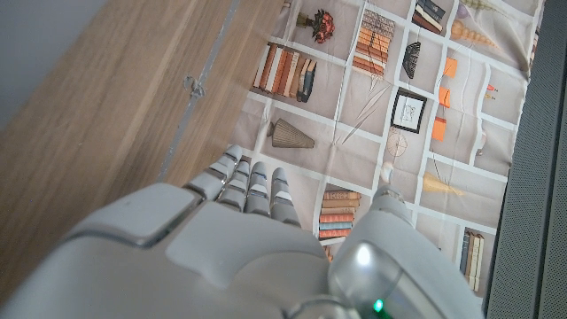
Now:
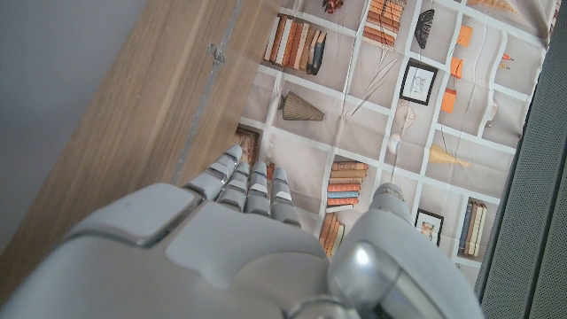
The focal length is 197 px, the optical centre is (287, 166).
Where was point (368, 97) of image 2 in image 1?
[359, 124]
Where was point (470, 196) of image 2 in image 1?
[467, 226]
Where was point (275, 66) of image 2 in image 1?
[264, 93]
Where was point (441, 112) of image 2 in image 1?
[432, 140]
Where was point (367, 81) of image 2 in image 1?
[357, 108]
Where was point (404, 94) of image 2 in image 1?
[395, 122]
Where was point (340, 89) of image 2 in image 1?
[331, 117]
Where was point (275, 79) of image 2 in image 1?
[264, 105]
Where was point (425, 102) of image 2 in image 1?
[416, 130]
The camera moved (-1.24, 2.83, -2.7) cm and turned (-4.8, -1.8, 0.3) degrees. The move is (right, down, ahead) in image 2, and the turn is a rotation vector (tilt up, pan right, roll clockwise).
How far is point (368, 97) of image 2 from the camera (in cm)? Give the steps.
In image 1: (359, 124)
Lens distortion: small
Without the rotation = (359, 124) rotated by (4.8, 1.8, -0.3) degrees = (368, 105)
Parallax in y = 105 - 97 = 8 px, too small to triangulate
Depth by eye: about 58.2 cm
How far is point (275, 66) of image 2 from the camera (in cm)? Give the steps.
In image 1: (264, 93)
Lens distortion: small, but non-square pixels can throw off triangulation
Depth by eye: about 55.7 cm
